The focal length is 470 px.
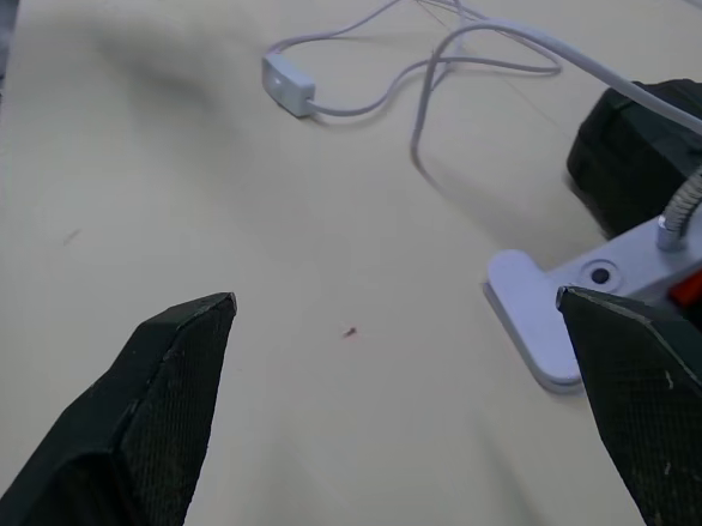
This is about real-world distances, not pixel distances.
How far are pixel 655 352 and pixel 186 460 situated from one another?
7.4 centimetres

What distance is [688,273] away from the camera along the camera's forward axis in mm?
205

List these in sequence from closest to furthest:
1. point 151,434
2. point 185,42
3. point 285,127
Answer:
point 151,434 → point 285,127 → point 185,42

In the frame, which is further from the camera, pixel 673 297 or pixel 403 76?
pixel 403 76

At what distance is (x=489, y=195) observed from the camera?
0.982 feet

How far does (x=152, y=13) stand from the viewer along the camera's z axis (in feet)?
1.43

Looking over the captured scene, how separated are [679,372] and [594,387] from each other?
2.4cm

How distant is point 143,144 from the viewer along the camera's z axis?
304mm

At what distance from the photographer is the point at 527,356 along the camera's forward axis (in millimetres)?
220

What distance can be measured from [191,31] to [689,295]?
0.42 m

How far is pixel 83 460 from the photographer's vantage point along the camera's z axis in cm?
5.5

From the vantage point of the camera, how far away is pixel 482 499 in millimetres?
179

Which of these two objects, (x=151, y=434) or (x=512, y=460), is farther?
(x=512, y=460)

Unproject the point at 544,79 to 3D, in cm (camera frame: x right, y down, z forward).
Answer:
(17.0, -16.1, 41.3)

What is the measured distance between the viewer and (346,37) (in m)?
0.43

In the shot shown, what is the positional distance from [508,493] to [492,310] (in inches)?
3.53

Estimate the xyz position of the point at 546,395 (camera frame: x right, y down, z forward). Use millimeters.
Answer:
(88, 60, 212)

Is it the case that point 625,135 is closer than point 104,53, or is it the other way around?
point 625,135

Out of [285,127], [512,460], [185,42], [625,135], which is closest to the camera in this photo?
[512,460]

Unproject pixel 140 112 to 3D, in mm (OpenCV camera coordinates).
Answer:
(-147, -106, 328)

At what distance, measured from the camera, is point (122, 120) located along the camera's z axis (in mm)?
320

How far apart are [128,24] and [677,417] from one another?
48.8 cm

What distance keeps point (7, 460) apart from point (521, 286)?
22.8 centimetres
